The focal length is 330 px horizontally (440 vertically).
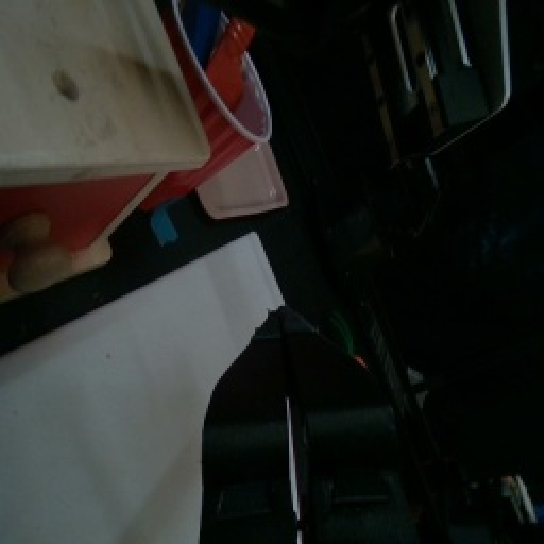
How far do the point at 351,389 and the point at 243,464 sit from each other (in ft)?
0.096

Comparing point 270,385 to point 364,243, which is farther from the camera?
point 364,243

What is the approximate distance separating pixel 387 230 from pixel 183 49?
42.1cm

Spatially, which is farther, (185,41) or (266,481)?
(185,41)

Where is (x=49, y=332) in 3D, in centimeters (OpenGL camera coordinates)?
(-11.7, -2.3, -17.3)

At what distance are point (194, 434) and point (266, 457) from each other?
0.053 feet

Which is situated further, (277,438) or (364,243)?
(364,243)

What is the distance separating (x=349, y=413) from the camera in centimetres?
7.4

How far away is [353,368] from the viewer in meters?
0.090

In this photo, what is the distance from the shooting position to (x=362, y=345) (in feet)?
1.866

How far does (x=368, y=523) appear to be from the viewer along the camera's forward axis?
0.065m

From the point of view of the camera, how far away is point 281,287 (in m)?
0.402

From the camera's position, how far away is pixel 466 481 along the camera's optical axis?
27.00 inches

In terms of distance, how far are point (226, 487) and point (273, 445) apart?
1.2 centimetres

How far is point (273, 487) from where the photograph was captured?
0.072 m

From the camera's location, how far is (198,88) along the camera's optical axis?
202 mm

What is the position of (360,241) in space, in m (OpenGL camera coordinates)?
(0.140, 0.038, -0.529)

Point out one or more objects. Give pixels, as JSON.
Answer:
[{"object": "flat pink tray", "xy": [247, 190]}]
